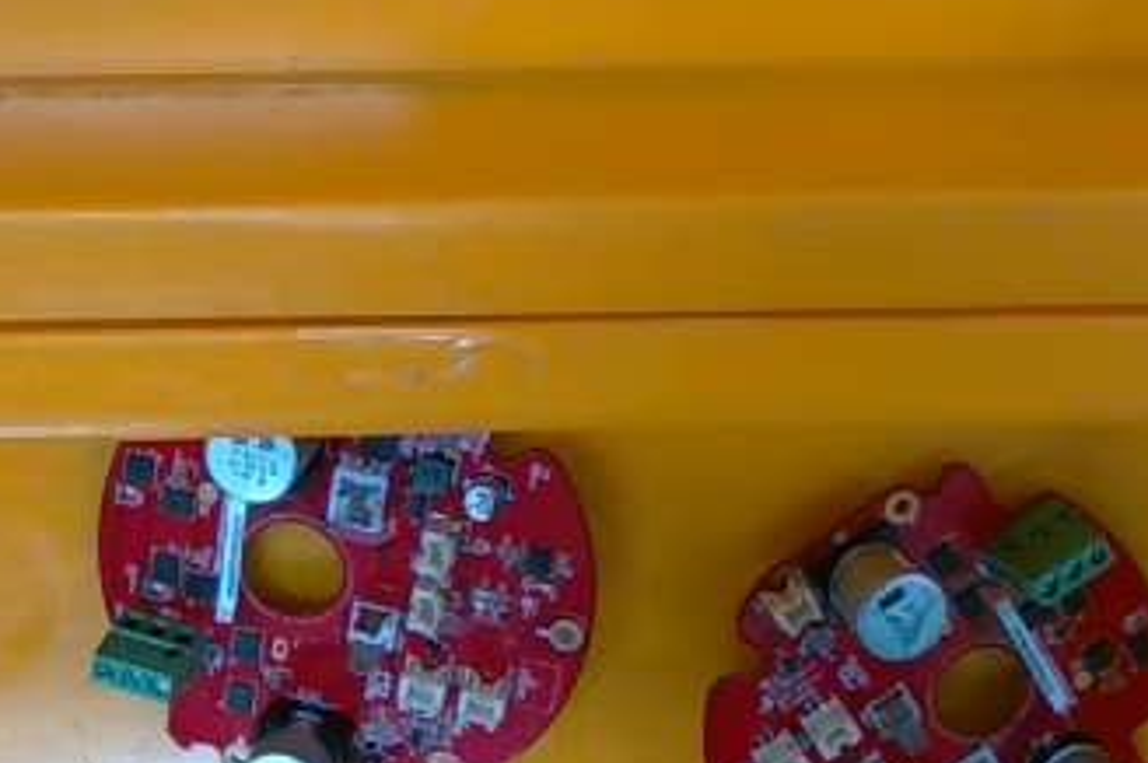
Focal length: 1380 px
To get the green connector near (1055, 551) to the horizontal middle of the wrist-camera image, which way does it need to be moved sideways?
Left.

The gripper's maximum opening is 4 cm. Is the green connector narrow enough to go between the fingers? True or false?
True.

